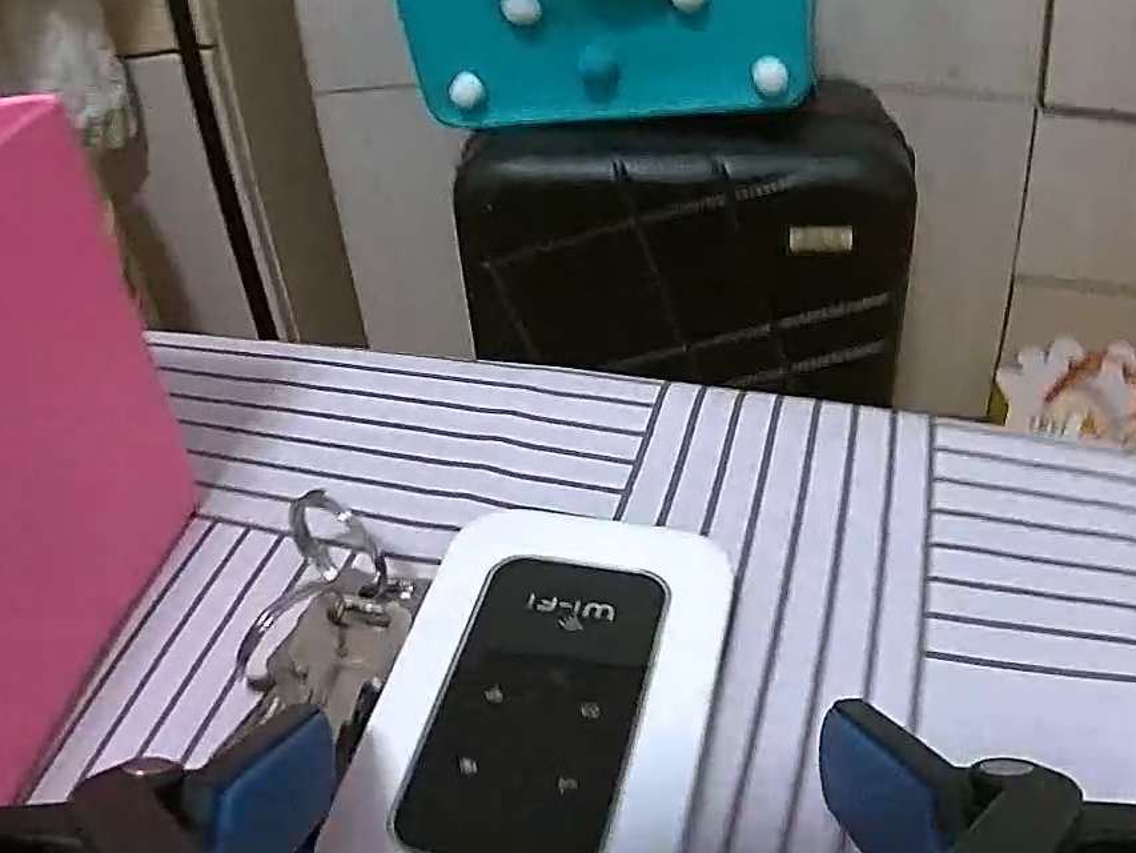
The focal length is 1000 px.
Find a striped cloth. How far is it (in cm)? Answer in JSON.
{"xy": [1122, 623], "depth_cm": 19.6}
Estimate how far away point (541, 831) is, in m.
0.157
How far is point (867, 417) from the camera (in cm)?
25.2
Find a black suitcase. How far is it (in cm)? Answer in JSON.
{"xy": [715, 249], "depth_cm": 72.4}
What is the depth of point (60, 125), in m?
0.170
